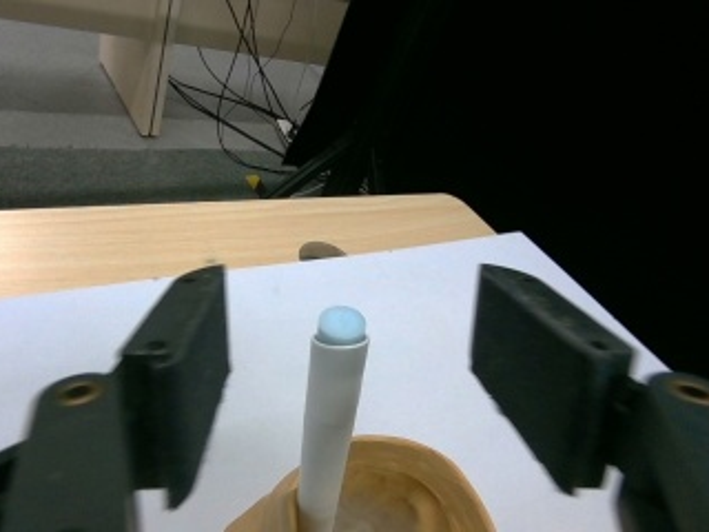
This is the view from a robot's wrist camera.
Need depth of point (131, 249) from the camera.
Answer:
32.6 cm
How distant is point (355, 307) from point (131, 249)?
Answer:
16.4 cm
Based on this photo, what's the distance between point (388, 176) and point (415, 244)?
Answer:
97.4 cm
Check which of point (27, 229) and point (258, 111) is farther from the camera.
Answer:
Point (258, 111)
